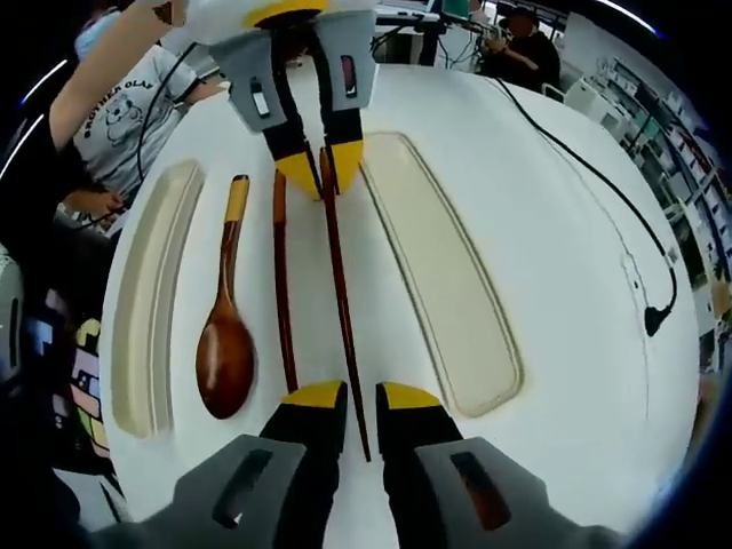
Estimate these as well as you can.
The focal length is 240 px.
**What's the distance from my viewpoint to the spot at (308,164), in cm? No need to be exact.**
Roughly 14 cm.

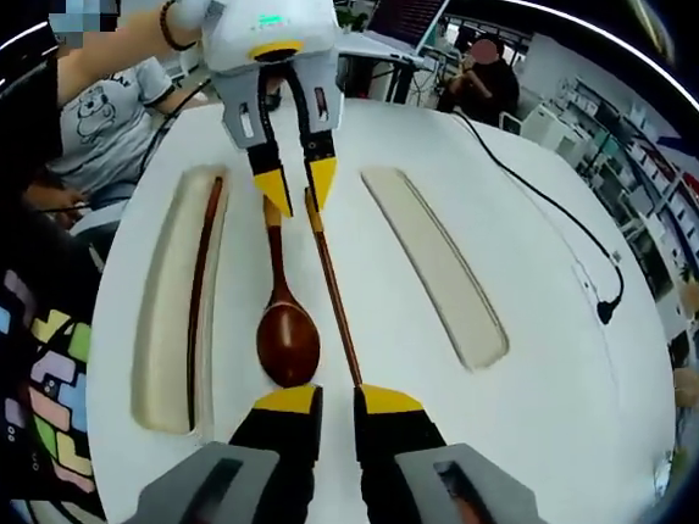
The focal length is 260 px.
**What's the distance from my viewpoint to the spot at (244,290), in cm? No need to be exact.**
Roughly 18 cm.

